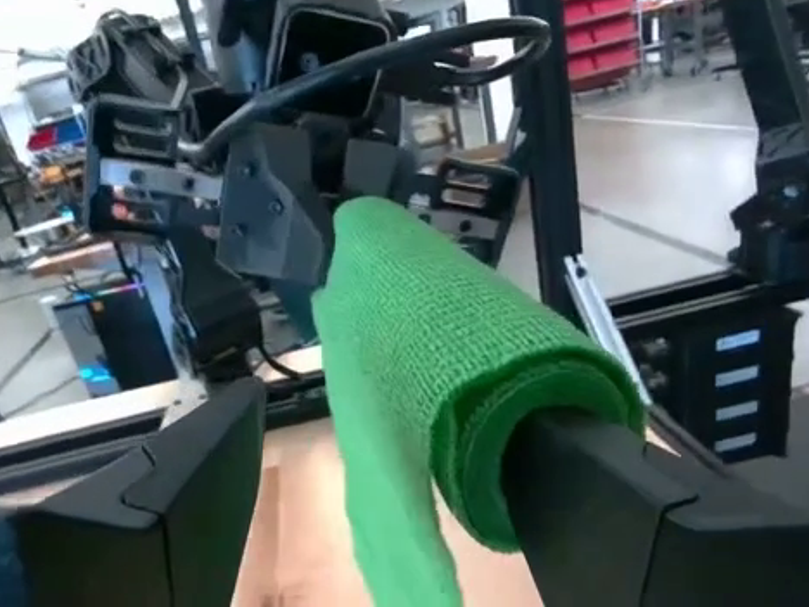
Input: please estimate depth for the thick green roll seen at column 450, row 355
I need it in mm.
Output: Estimated at 92 millimetres.
Input: How big is the sideways gap from the hand to the thick green roll seen at column 450, row 355, and which way (mm)?
Output: Around 11 millimetres right.
Input: Measure how far the thick green roll seen at column 450, row 355 sits above or below the gripper's centerline in the wrist view. I need it in mm.
Output: 15 millimetres up relative to the gripper axis.
